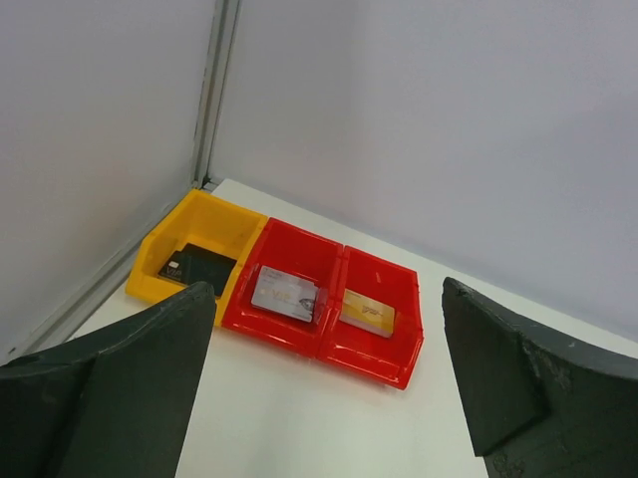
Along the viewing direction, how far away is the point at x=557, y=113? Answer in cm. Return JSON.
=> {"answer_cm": 62.4}
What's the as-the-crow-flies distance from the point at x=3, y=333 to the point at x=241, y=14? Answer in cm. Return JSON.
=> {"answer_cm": 56.1}
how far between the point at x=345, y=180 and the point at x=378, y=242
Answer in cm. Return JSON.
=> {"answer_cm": 14.1}
